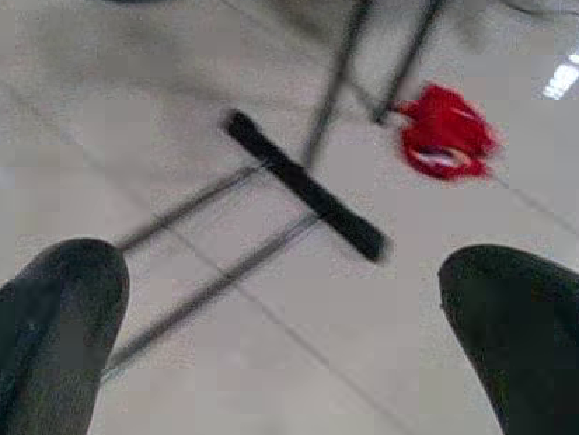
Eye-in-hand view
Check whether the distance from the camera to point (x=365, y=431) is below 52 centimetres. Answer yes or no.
No.

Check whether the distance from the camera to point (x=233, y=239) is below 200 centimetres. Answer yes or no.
Yes.

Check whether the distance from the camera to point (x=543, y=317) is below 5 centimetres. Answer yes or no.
No.

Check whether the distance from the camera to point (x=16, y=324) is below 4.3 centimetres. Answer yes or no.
No.

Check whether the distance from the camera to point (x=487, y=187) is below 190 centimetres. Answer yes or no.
Yes.

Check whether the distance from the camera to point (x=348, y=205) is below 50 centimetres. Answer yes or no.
No.

